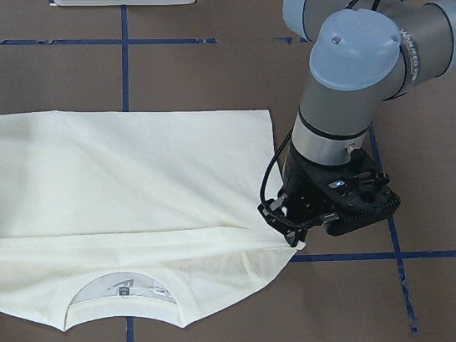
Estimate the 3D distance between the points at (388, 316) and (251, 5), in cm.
58.7
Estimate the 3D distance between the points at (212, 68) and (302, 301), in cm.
41.7
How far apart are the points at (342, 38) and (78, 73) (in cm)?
54.3
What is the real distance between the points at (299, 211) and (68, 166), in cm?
36.5
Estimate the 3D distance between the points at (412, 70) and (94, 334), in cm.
51.5
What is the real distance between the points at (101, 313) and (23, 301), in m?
0.11
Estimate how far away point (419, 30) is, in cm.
57.1
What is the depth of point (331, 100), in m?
0.56
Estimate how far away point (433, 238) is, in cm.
87.8
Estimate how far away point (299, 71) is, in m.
0.99
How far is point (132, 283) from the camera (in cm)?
81.7
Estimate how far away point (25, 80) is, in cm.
95.6
